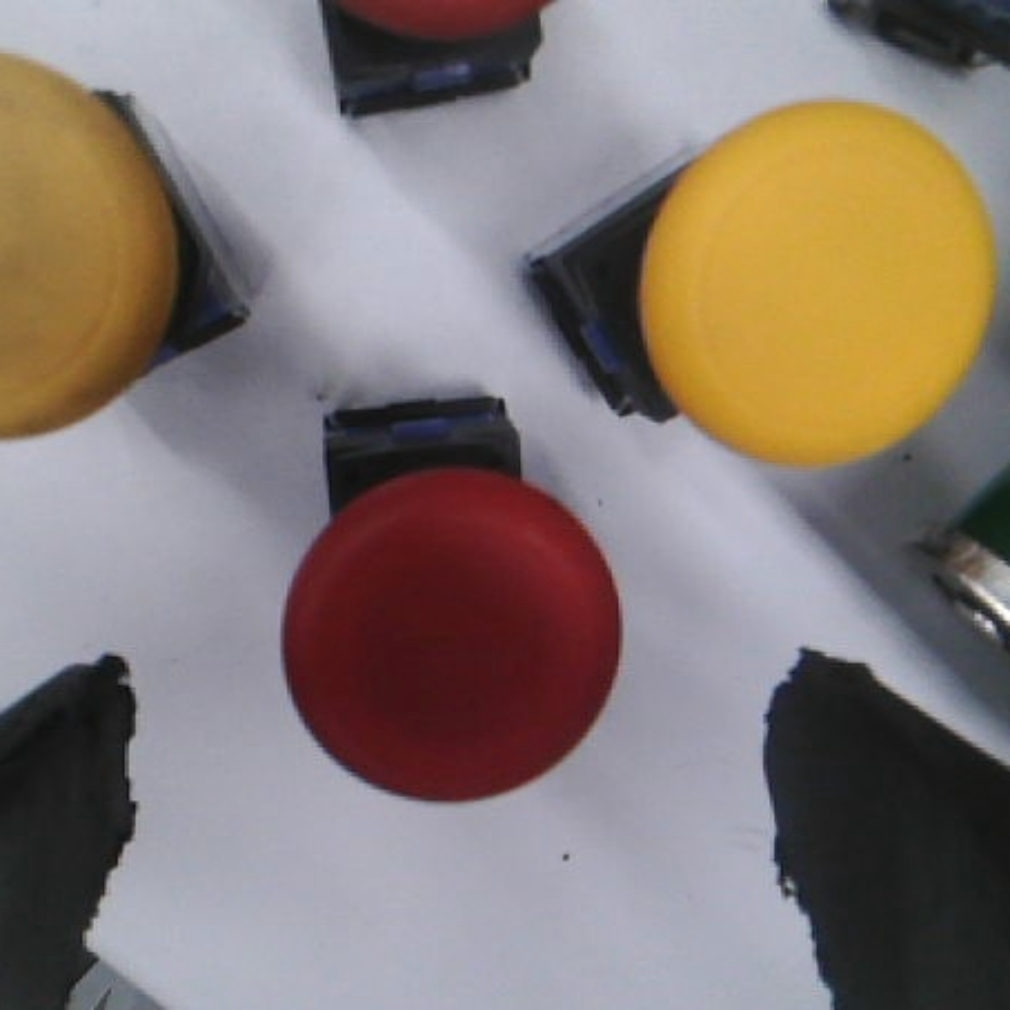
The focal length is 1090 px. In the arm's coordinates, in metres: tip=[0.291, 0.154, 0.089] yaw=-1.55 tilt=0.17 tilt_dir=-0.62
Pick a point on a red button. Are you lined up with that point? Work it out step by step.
Red button: pixel (452, 606)
Where the gripper would land: (446, 765)
Error right in the picture ≈ -0.001 m
Error up in the picture ≈ 0.018 m
Picture right, in the arm's axes = (cos(yaw), sin(yaw)) = (cos(-1.55), sin(-1.55)) = (0.021, -1.000)
Picture up, in the arm's axes = (-sin(yaw), cos(yaw)) = (1.000, 0.021)
Move = error right × picture right + error up × picture up = -0.001 × (0.021, -1.000) + 0.018 × (1.000, 0.021) = (0.018, 0.001) m
Goal = tip + move = (0.291, 0.154) + (0.018, 0.001) = (0.309, 0.155) m
Length of the move = √(0.018² + 0.001²) = 0.018 m
Lined up (within 0.02 m)? 0.018 < 0.02, so yes
